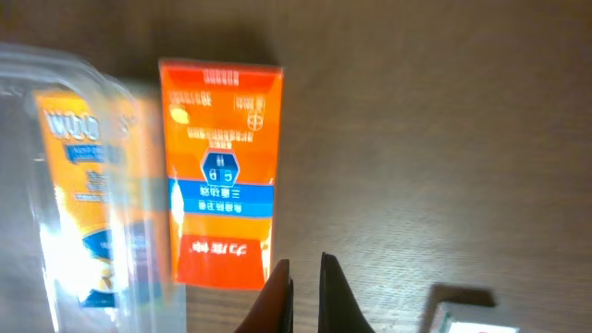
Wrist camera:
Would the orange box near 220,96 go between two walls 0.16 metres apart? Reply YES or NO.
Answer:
YES
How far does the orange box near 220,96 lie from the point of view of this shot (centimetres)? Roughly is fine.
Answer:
17 centimetres
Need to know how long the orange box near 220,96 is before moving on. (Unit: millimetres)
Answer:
146 millimetres
